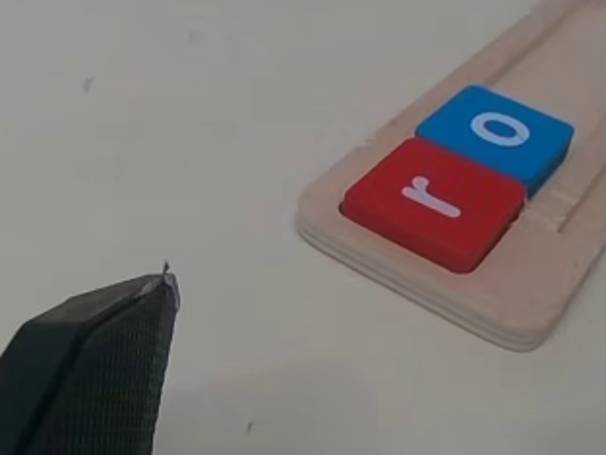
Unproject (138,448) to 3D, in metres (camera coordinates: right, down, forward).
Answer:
(-0.019, 0.025, 0.089)

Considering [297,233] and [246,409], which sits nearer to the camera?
[246,409]

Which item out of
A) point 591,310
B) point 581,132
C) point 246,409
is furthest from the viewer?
point 581,132

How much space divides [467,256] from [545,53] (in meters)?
0.114

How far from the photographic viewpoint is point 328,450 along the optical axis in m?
0.127

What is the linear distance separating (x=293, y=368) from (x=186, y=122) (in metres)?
0.085

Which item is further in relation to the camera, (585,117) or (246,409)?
(585,117)

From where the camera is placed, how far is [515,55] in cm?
22.9

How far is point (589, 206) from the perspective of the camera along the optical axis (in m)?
0.176

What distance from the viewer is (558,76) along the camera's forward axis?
0.226 metres

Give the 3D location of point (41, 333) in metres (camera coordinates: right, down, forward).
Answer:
(-0.026, 0.011, 0.079)

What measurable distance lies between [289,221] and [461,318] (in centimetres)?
4.7

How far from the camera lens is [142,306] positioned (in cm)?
9.3

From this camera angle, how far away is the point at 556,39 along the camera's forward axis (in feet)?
0.804

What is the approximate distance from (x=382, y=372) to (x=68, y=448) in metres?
0.080

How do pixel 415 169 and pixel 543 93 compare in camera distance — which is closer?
pixel 415 169

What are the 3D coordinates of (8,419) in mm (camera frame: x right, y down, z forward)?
(-25, 16, 68)

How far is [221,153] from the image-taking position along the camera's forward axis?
0.634ft

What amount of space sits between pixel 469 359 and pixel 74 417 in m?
0.090

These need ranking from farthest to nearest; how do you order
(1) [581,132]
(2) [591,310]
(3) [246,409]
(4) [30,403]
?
1. (1) [581,132]
2. (2) [591,310]
3. (3) [246,409]
4. (4) [30,403]

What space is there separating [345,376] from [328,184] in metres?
0.052

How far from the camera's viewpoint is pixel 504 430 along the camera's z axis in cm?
13.1

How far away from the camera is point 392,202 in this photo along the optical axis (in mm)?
163
